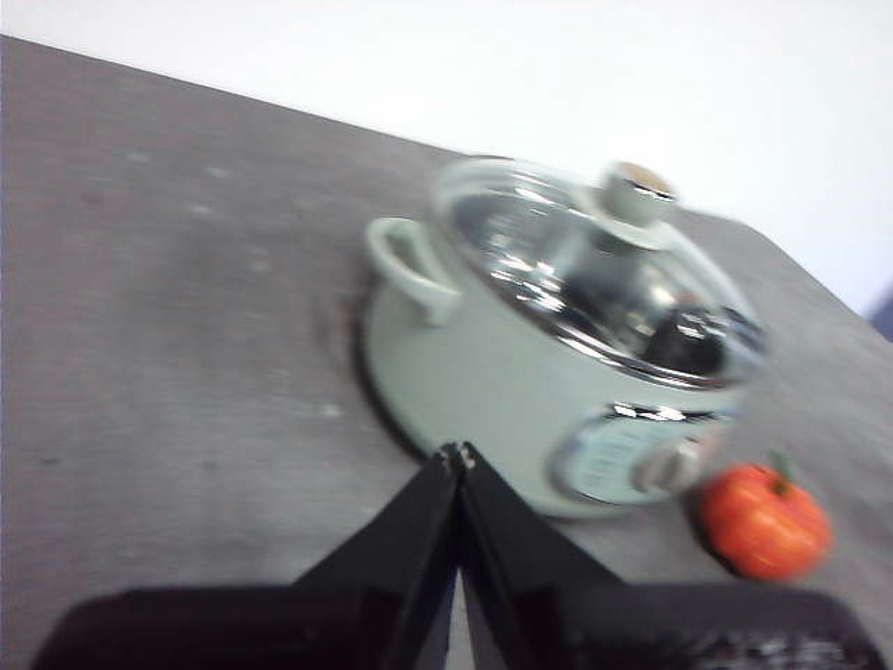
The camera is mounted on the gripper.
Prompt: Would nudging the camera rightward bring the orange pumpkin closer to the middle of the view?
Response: Yes.

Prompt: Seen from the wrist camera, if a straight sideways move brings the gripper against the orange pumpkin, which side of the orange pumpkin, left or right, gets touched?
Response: Left.

